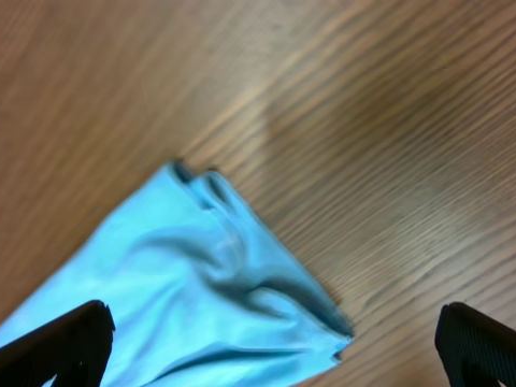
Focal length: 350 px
Teleop check — nudging the hand 20cm forward, would it still be short of the blue cloth at (228, 318)? (Y/N)
N

For alignment with the blue cloth at (228, 318), would you move the gripper left or right?
left

